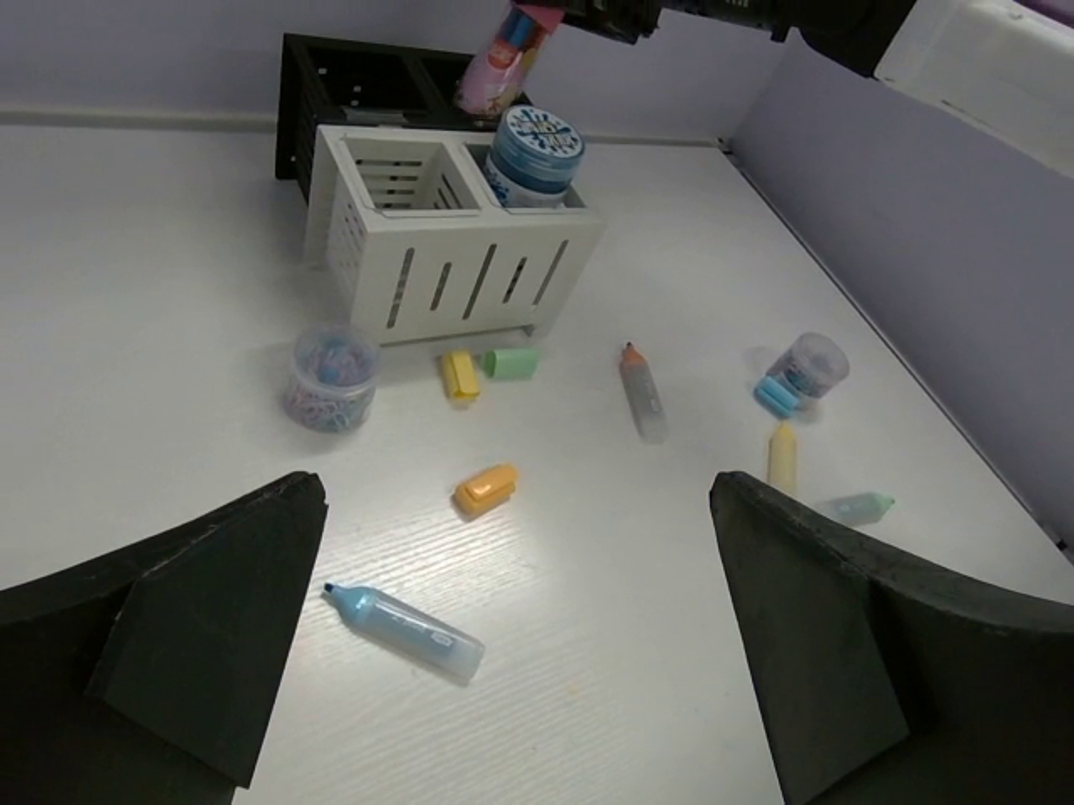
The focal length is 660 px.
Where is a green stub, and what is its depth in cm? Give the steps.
Position in the image: (505, 364)
Edges: (482, 363), (537, 363)
Size in the image = 537 − 482 = 55 px
True size ≈ 4.6 cm
Depth = focal length × true size / size in the image = 660 × 4.6 / 55 = 55.2 cm
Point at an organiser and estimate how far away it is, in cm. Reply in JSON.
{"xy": [427, 259], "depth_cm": 43.7}
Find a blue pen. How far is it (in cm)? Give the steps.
Position in the image: (371, 611)
Edges: (324, 589), (477, 666)
Size in the image = √((477 − 324)² + (666 − 589)²) = 171 px
True size ≈ 10.2 cm
Depth = focal length × true size / size in the image = 660 × 10.2 / 171 = 39.4 cm
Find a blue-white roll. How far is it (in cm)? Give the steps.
Position in the image: (539, 150)
Edges: (496, 129), (576, 169)
Size in the image = √((576 − 496)² + (169 − 129)²) = 89 px
True size ≈ 6.2 cm
Depth = focal length × true size / size in the image = 660 × 6.2 / 89 = 46.0 cm
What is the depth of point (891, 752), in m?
0.075
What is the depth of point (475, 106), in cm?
52.2
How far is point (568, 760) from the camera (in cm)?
38.7
